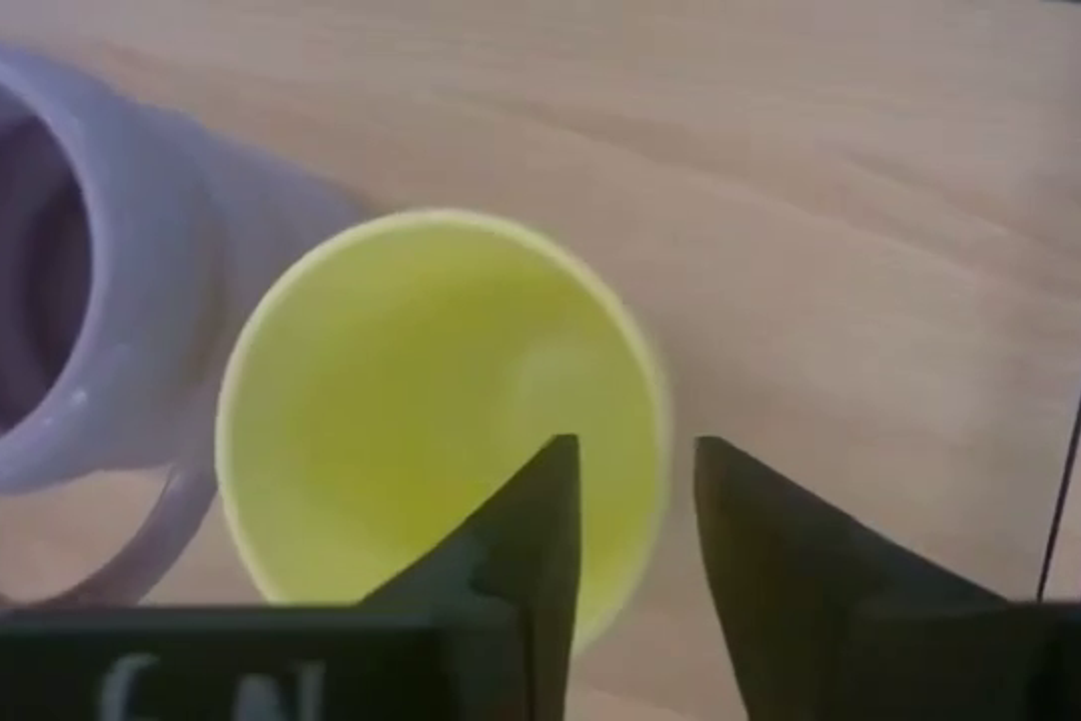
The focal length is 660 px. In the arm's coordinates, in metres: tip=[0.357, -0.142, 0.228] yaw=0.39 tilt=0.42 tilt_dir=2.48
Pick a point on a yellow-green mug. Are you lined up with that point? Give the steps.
Yellow-green mug: pixel (357, 453)
Going straight down, the gripper lands at: (687, 423)
Error right in the image ≈ -0.071 m
Error up in the image ≈ -0.003 m
Image right, in the arm's axes = (cos(yaw), sin(yaw)) = (cos(0.39), sin(0.39)) = (0.925, 0.380)
Image up, in the arm's axes = (-sin(yaw), cos(yaw)) = (-0.380, 0.925)
Move = error right × image right + error up × image up = -0.071 × (0.925, 0.380) + (-0.003) × (-0.380, 0.925) = (-0.065, -0.030) m
New position = tip + move = (0.357, -0.142) + (-0.065, -0.030) = (0.292, -0.172) m
Length of the move = √((-0.065)² + (-0.030)²) = 0.072 m
Lined up (within 0.02 m)? 0.072 ≥ 0.02, so no
